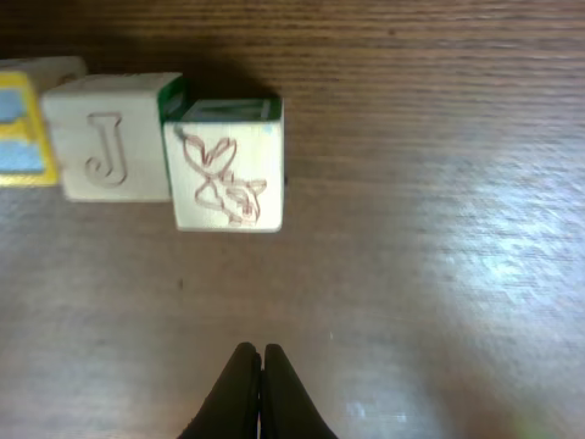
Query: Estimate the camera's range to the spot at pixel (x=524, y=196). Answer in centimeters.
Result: Close to 13.9 cm.
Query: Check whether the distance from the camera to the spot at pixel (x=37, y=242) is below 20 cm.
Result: Yep
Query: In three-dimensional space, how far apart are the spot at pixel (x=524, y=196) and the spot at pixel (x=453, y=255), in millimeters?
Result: approx 30 mm
